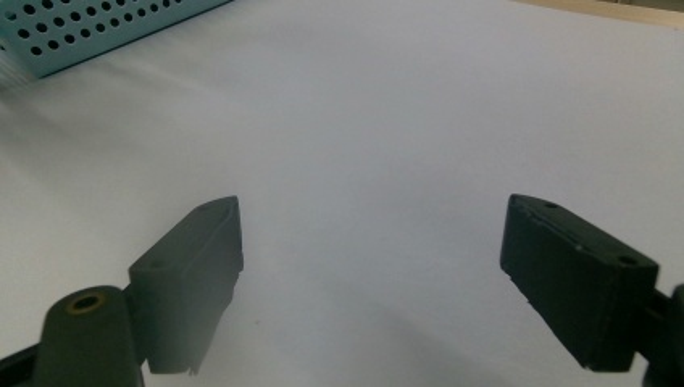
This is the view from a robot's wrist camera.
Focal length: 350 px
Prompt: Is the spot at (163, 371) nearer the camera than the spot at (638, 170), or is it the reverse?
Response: spot at (163, 371)

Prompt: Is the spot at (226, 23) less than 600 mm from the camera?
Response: Yep

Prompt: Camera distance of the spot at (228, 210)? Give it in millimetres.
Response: 89

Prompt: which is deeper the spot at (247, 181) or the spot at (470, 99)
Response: spot at (470, 99)

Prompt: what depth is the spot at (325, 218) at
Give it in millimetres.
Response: 189

